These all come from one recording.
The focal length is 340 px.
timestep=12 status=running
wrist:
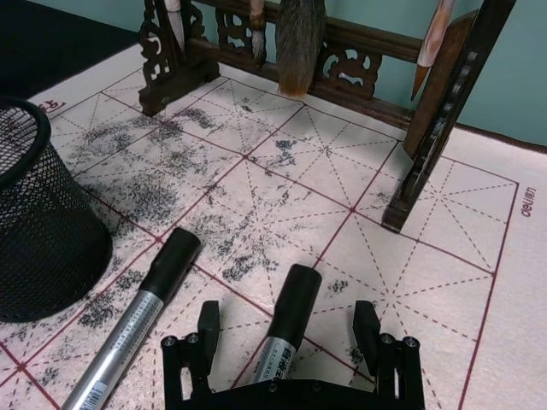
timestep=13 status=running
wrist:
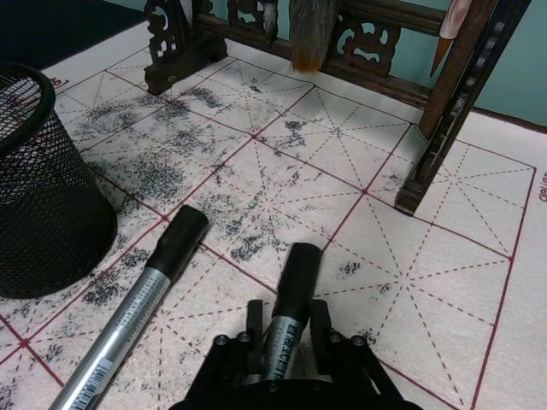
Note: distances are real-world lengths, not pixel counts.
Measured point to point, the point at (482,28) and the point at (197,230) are 8 inches apart.
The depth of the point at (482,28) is 7 inches.
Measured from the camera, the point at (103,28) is 17 inches away.
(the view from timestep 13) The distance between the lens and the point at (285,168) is 10 inches.
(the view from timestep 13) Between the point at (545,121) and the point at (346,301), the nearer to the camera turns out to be the point at (346,301).
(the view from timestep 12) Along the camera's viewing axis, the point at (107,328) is 8 inches out.
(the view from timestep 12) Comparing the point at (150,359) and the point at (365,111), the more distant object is the point at (365,111).
